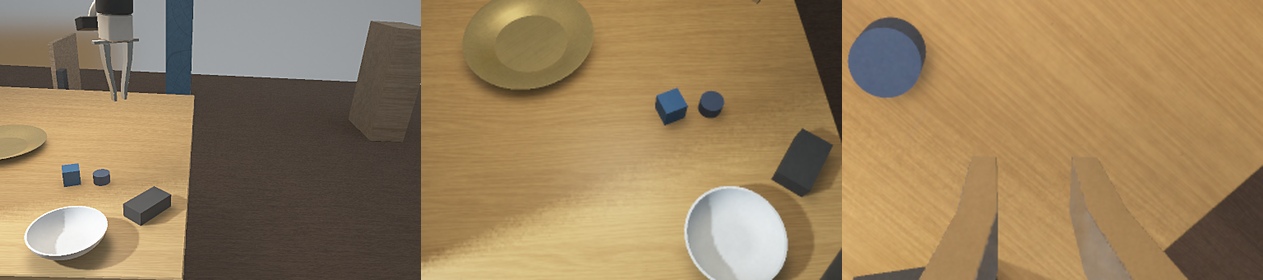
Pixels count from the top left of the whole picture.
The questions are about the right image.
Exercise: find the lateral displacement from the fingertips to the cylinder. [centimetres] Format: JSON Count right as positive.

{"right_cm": -5.7}

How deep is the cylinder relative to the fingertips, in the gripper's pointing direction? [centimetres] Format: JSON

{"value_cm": 14.4}

